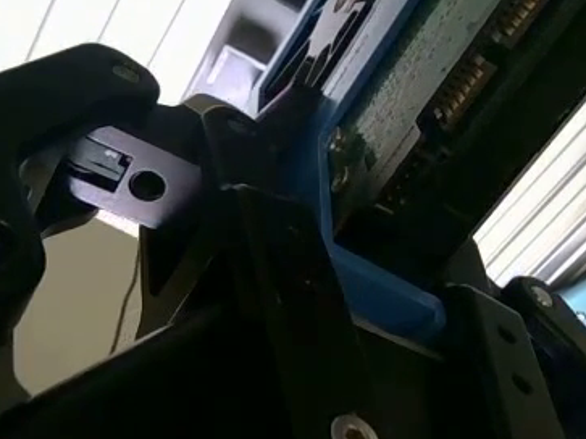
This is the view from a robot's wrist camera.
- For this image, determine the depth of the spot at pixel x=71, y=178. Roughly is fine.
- 11 cm
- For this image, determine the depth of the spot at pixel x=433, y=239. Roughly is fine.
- 12 cm
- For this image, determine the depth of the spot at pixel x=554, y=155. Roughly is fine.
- 50 cm
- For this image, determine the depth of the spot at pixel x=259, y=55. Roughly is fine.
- 46 cm
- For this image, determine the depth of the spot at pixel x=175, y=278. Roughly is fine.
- 10 cm
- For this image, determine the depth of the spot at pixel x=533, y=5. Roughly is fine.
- 10 cm
